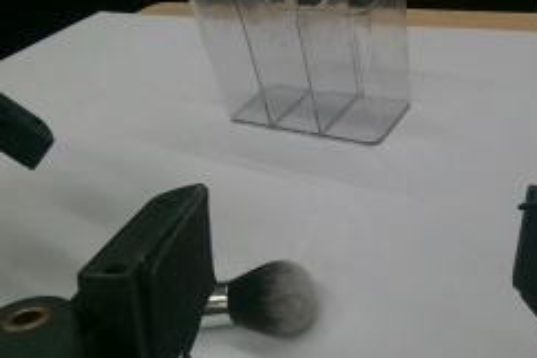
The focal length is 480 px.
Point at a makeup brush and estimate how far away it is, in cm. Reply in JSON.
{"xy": [266, 299], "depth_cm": 19.6}
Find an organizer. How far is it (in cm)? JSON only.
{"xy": [299, 12], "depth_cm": 26.7}
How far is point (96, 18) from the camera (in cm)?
63.7
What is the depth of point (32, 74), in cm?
51.4
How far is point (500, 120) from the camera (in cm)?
30.7
